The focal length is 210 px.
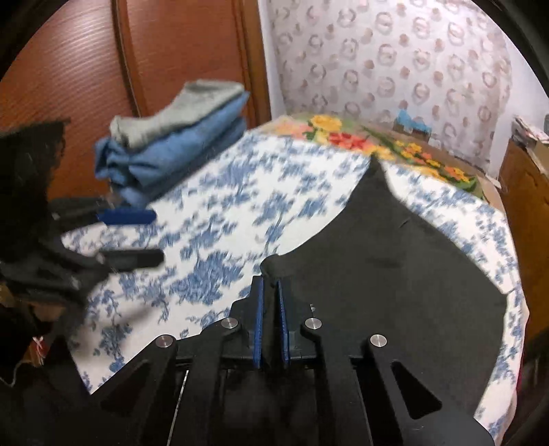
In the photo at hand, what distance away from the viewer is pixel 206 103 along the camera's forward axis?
314 mm

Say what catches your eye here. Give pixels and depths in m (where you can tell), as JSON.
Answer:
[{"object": "bed", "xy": [213, 206], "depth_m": 0.259}, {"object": "wooden door", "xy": [172, 45]}]

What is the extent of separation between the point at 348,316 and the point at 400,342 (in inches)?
1.84

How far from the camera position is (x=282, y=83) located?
184.8 centimetres

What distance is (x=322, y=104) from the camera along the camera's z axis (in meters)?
1.79

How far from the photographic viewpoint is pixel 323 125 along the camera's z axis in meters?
1.14

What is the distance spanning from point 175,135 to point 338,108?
193.8cm

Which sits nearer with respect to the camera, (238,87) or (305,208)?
(305,208)

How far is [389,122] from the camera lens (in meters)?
1.51

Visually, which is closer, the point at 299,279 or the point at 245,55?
the point at 299,279

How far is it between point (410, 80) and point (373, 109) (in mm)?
483

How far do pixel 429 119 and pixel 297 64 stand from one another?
4.388 feet

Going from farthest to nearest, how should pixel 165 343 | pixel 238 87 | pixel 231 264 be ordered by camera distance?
pixel 238 87 > pixel 231 264 > pixel 165 343

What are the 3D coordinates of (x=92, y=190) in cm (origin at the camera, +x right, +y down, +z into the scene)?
(-72.1, -15.1, 63.0)

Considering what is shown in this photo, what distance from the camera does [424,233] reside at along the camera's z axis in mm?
179

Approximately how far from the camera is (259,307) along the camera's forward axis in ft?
0.29

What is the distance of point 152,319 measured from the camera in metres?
0.16

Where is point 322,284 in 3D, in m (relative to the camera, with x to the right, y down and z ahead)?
(0.038, 0.041, 0.144)
